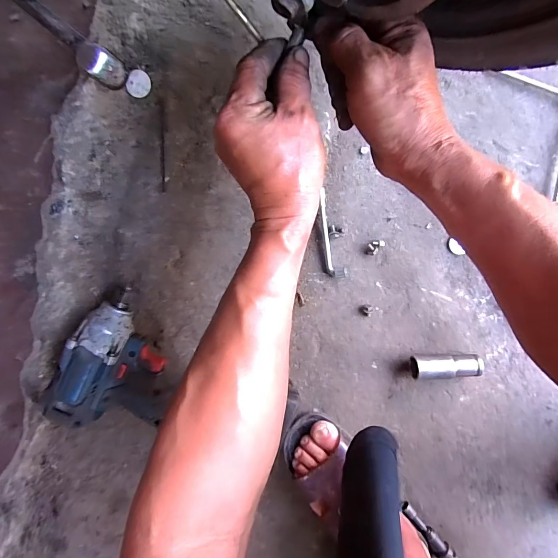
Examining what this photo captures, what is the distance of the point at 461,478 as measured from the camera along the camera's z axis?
452 mm

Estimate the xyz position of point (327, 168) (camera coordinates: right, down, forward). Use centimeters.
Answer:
(5.8, -13.2, 41.8)

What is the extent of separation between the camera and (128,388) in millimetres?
370

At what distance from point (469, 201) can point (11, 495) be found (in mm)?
580

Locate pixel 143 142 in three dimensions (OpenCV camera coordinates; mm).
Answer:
(-150, -151, 387)

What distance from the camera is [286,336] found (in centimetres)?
24.4

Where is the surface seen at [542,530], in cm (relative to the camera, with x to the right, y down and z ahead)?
(34.3, 32.8, 45.7)

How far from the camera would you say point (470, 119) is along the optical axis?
0.411m

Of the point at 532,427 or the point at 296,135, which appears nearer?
the point at 296,135

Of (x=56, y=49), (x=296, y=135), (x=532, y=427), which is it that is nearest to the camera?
(x=296, y=135)

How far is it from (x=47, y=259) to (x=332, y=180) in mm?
338

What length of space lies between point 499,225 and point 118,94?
0.394 metres

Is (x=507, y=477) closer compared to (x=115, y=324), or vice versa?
(x=115, y=324)

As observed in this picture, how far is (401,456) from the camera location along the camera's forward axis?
1.493 feet

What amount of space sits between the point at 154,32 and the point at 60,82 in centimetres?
11.1

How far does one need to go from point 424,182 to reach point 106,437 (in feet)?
1.455

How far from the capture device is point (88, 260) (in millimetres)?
413

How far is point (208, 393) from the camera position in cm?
21.6

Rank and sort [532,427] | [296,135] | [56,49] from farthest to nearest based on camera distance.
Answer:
[532,427] > [56,49] > [296,135]

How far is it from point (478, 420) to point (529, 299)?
0.304 metres

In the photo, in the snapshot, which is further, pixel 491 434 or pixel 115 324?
pixel 491 434

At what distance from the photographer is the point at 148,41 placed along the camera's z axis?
37.0 centimetres

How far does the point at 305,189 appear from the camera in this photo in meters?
0.234
